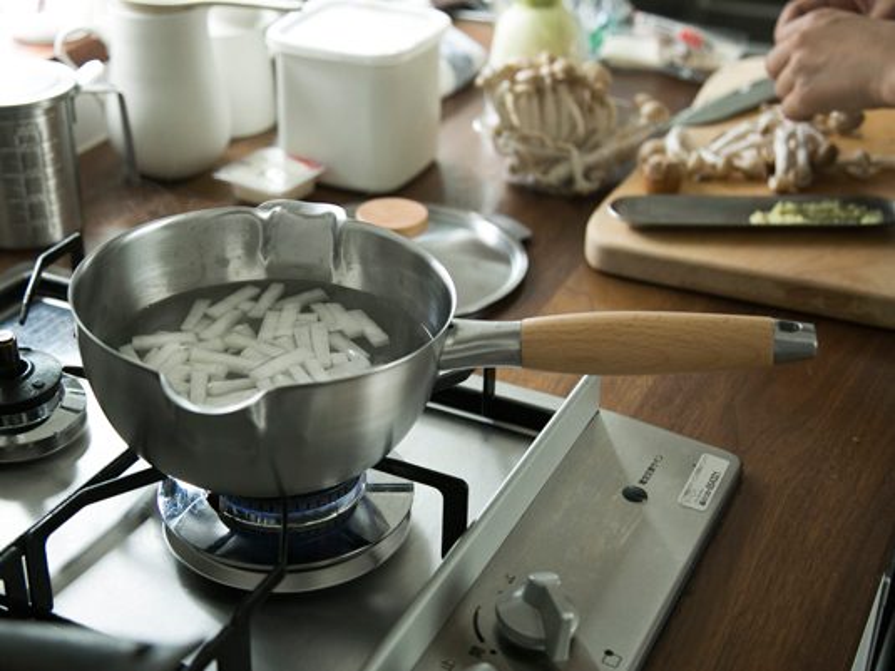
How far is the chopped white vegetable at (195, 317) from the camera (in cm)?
77.5
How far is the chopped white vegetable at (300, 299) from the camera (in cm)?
79.7
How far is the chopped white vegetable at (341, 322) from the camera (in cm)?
77.2
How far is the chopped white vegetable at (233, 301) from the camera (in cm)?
78.3
